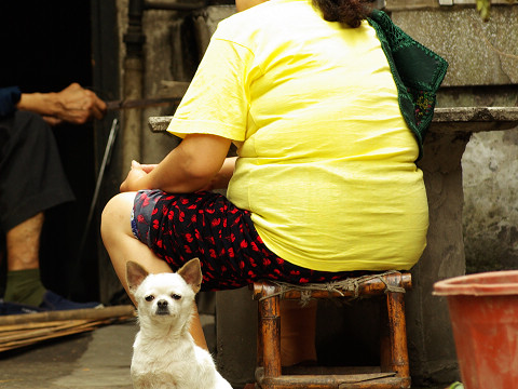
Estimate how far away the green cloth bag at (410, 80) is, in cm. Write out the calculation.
Opposite edges: (370, 11), (422, 153)
Physical size ≈ 39.7 cm
Size in pixels = √((422 - 370)² + (153 - 11)²) = 151 px
Focal length ≈ 2200 px
Depth = focal length · physical size / size in pixels = 2200 · 39.7 / 151 = 578.4 cm
